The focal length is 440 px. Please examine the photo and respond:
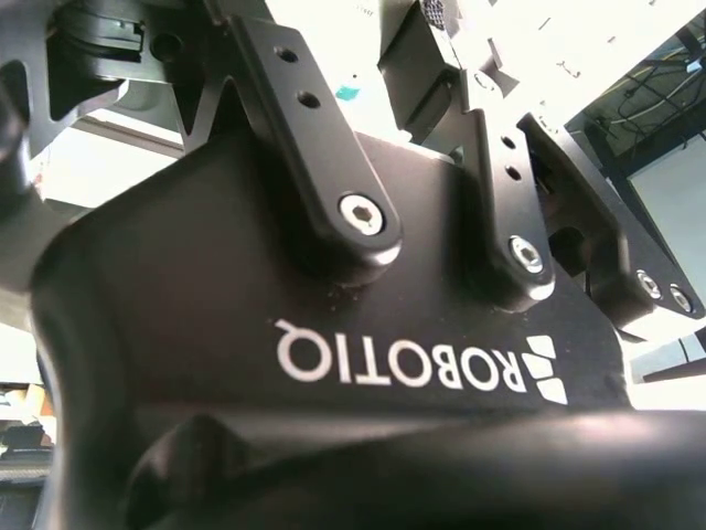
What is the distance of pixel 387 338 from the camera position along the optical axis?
0.064m

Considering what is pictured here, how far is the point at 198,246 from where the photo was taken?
61mm

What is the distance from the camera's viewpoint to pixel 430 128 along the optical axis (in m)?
0.126

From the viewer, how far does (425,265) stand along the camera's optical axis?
2.98 inches

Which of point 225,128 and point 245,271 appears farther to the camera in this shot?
point 225,128

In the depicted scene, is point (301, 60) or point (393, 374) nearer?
point (393, 374)

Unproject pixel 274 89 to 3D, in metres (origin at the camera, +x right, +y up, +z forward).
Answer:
(-0.013, 0.029, 0.075)

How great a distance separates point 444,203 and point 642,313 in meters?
0.050

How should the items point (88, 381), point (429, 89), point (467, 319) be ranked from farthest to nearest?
point (429, 89), point (467, 319), point (88, 381)

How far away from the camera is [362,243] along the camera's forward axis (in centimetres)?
6.3

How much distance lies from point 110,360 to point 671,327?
0.363 feet

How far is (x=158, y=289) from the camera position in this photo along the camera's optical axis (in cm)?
5.5

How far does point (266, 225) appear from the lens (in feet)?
0.221

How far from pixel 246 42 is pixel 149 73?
42 millimetres

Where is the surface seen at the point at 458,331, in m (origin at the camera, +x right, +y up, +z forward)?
(0.017, -0.011, 0.071)

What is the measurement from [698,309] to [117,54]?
0.148 m

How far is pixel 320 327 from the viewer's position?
0.200ft

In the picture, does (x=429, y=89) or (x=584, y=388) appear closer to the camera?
(x=584, y=388)

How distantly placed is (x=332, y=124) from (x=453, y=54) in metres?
0.068

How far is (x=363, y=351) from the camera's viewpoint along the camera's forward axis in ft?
0.202

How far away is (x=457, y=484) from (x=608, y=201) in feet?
0.294

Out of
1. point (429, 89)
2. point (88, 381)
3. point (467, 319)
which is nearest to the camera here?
point (88, 381)

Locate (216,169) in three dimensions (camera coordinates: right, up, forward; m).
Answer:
(-0.022, 0.015, 0.070)
